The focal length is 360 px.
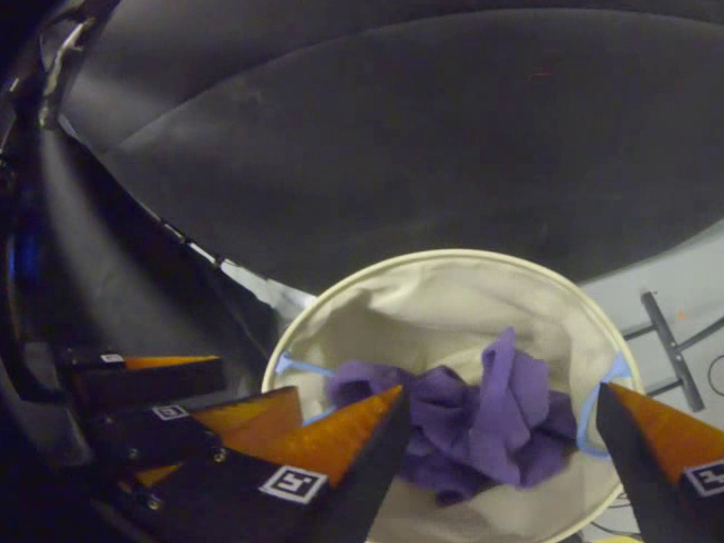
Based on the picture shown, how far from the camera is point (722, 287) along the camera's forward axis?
20.98 inches

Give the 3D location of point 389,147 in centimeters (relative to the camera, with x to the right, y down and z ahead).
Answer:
(2.7, -17.5, 42.7)

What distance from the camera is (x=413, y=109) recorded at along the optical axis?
0.371m

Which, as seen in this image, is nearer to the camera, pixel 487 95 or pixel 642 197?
pixel 487 95

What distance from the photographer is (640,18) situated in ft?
0.620

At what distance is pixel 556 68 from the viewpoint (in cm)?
28.3

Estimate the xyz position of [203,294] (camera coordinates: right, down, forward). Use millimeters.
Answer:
(-358, 58, 730)

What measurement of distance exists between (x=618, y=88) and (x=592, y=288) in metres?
0.625

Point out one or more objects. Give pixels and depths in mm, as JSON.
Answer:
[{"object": "hamper", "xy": [409, 272], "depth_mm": 411}]

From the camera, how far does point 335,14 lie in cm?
27.5

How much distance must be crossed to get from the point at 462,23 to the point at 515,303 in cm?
37.8

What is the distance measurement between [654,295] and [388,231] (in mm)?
668

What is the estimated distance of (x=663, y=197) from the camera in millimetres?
429

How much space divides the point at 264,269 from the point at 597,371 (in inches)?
24.38

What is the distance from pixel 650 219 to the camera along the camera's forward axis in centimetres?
48.6

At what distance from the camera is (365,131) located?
0.407 m

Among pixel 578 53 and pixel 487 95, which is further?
pixel 487 95
